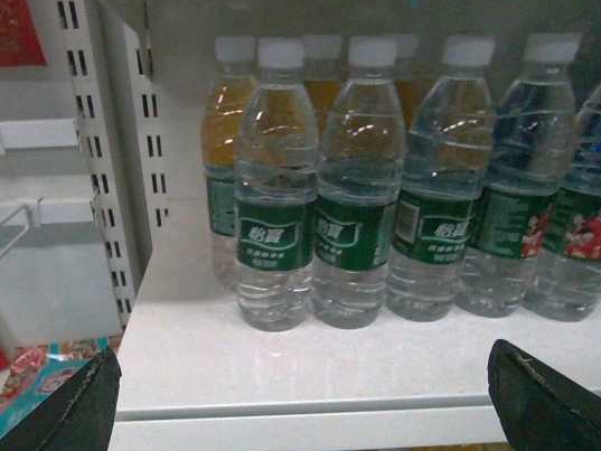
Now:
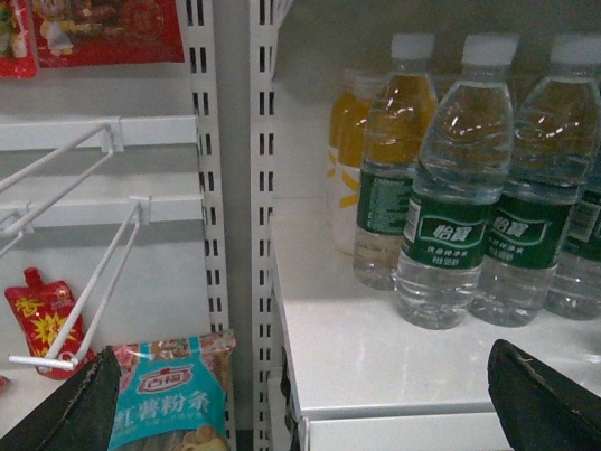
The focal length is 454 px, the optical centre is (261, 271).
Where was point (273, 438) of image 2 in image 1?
hidden
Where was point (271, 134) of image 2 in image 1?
[158, 136]
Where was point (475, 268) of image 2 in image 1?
[299, 269]
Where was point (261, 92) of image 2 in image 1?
[143, 94]
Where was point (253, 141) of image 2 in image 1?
[141, 143]
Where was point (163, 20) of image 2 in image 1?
[17, 23]
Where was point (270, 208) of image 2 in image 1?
[166, 210]
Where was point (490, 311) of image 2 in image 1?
[334, 314]
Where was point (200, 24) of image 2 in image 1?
[75, 27]
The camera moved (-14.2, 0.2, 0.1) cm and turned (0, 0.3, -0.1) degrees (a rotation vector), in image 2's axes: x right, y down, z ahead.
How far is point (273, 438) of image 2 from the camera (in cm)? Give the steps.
Match in image 1: hidden, so can't triangulate
Depth ≈ 65.9 cm
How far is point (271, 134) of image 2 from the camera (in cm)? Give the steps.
Match in image 1: (158, 136)
Lens distortion: small
Corrected for the turn = (158, 136) rotated by (0, -0.3, 0.1) degrees = (156, 136)
Disparity in x = 156 - 271 = -115 px
Pixels from centre = 156 - 261 = -105 px
Depth = (focal length * move right - pixels from centre * move ahead) / disparity = (454 * (-14.2) - (-105) * 0.1) / (-115) = (-6446.8 - (-10.5)) / (-115) = -6436.3 / (-115) = 56.0 cm
